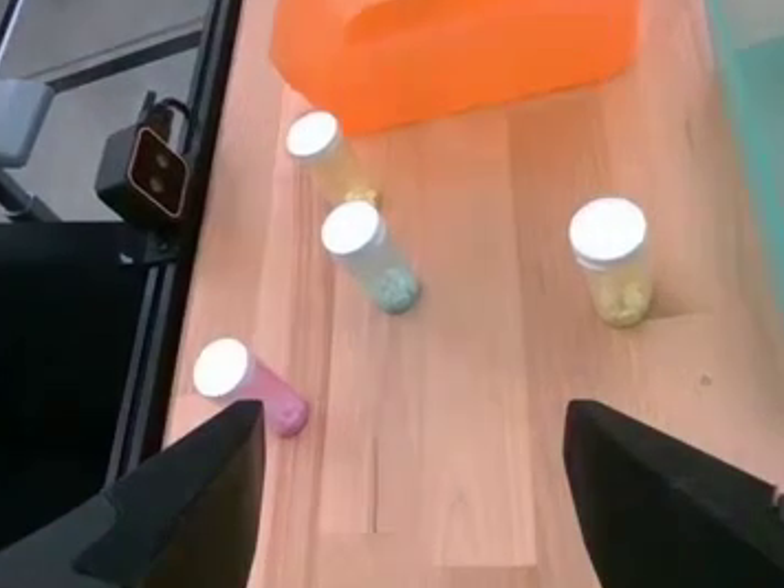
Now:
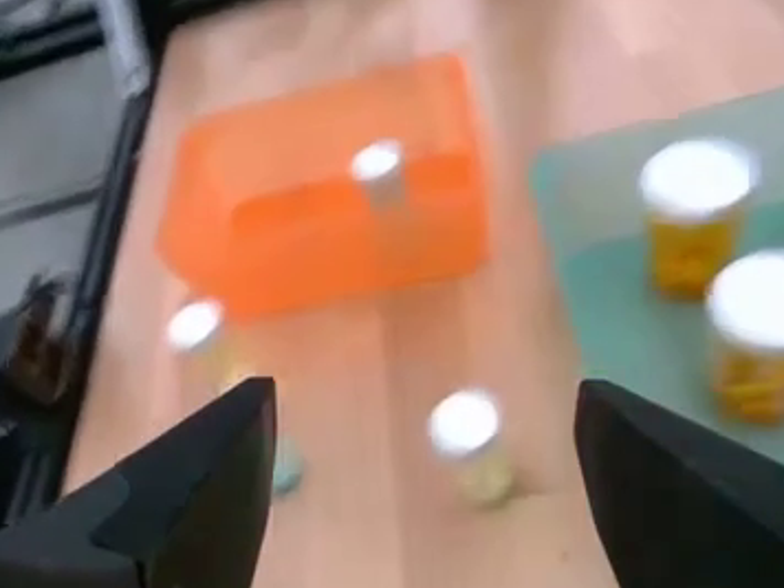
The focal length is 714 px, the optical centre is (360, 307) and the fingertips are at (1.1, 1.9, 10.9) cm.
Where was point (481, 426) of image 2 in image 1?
[622, 237]
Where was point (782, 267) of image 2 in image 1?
out of view
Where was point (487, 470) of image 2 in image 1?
[625, 286]
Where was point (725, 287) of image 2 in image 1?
out of view
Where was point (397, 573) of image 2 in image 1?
[521, 393]
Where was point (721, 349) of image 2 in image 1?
out of view
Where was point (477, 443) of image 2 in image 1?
[616, 256]
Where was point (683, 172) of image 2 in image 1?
out of view
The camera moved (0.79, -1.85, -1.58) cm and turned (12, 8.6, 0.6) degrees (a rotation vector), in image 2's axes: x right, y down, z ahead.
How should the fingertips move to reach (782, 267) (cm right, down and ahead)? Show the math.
In image 1: out of view, so can't triangulate
Depth ≈ 27.6 cm
Right of the camera ≈ 16.5 cm
Down from the camera ≈ -1.5 cm
Offset = (right, down, depth) − fingertips = (16.5, -1.5, 27.6) − (1.1, 1.9, 10.9) = (15.4, -3.4, 16.7) cm
Would the fingertips close on that exact spot? no
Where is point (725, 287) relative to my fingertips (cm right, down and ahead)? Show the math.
In image 1: out of view, so can't triangulate
Depth ≈ 27.8 cm
Right of the camera = (x − centre x) × depth / focal length = (725 − 360) × 27.8 / 714 = 14.2 cm
Down from the camera = (y − centre y) × depth / focal length = (287 − 307) × 27.8 / 714 = -0.8 cm
Offset = (right, down, depth) − fingertips = (14.2, -0.8, 27.8) − (1.1, 1.9, 10.9) = (13.1, -2.7, 16.9) cm
Would the fingertips close on that exact spot? no
